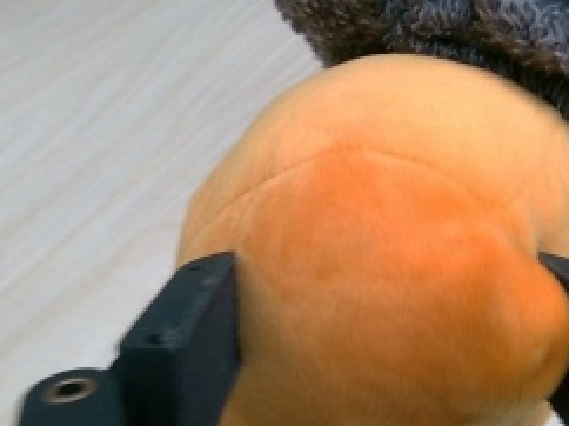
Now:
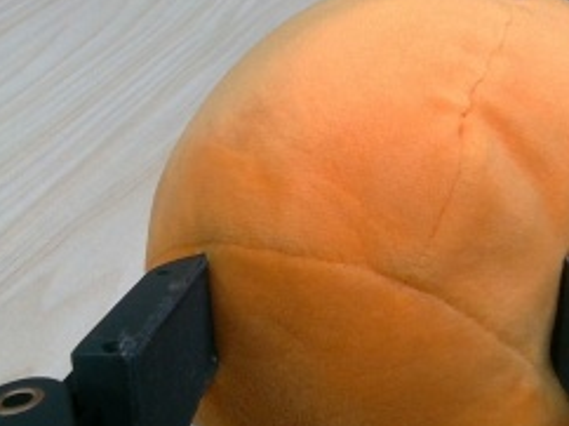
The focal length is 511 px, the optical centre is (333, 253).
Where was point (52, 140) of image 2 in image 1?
[4, 243]
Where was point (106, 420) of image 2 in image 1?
on the gripper
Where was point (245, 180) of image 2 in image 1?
hidden
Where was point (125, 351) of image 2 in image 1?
on the gripper
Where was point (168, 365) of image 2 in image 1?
on the gripper
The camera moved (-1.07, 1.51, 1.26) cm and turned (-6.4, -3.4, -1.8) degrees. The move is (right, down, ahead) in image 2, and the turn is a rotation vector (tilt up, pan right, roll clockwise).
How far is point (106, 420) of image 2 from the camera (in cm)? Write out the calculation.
Same point in image 1: it moves with the camera, so can't triangulate
Depth: about 6.3 cm
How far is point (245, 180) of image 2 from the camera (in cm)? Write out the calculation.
Same point in image 1: hidden, so can't triangulate
Depth: about 8.6 cm
